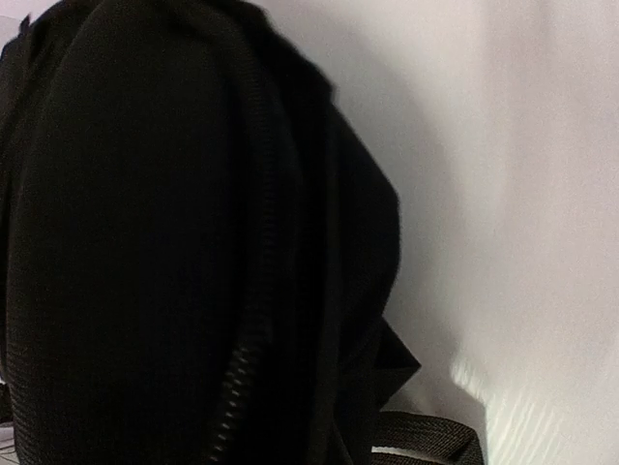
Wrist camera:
Q1. Tell me how far into the scene pixel (187, 90) sits, measured from the camera. [mm]
A1. The camera is 74 mm from pixel (187, 90).

Q2. Estimate depth: pixel (546, 15). [mm]
A2. About 92 mm.

Q3. When you look at this photo, can you tell me which of the two, pixel (427, 426) or pixel (582, 184), is positioned farther away from the camera that took it?
A3. The more distant is pixel (427, 426).

Q4. closest to cam between pixel (567, 153) and pixel (312, 31)?
A4. pixel (567, 153)

Q5. I need the actual distance from pixel (546, 15) to pixel (446, 148), not the on-screen one. [mm]
A5. Approximately 79 mm.

Q6. Find the distance between pixel (446, 148) and the camera. [mm]
A6. I'd say 123 mm.

